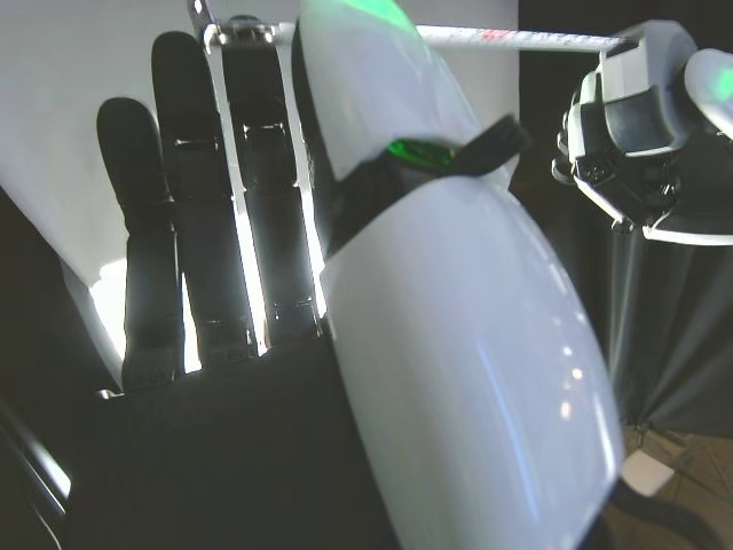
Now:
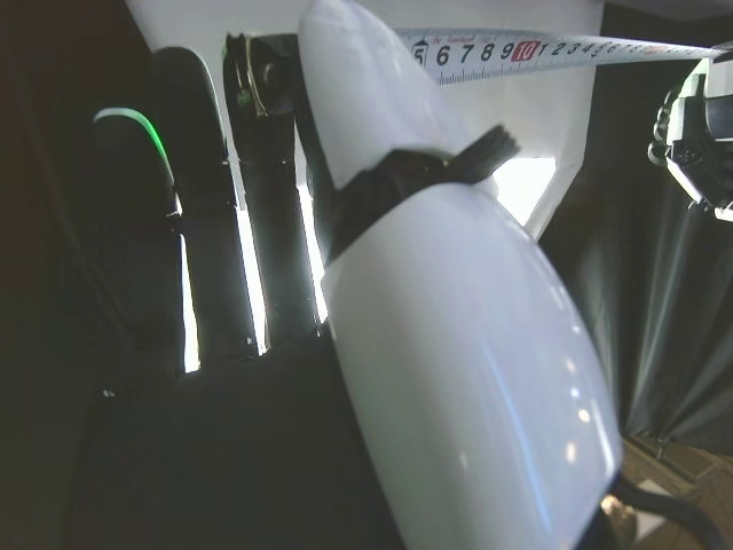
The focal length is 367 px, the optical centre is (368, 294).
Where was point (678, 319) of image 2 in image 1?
[641, 303]
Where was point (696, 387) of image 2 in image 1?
[669, 373]
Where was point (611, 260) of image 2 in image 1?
[559, 246]
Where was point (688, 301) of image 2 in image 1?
[651, 283]
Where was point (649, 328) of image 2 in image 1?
[611, 316]
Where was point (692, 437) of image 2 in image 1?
[670, 422]
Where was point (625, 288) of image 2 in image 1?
[579, 275]
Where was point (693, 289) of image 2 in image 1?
[654, 269]
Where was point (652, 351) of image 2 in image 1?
[617, 339]
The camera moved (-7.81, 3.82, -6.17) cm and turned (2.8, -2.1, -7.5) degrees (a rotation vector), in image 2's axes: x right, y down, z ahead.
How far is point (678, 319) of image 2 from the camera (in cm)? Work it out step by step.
Match in image 1: (641, 303)
Lens distortion: too large to triangulate
Estimated depth ≈ 43.9 cm
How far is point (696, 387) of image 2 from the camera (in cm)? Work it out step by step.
Match in image 1: (669, 373)
Lens distortion: too large to triangulate
Estimated depth ≈ 46.5 cm
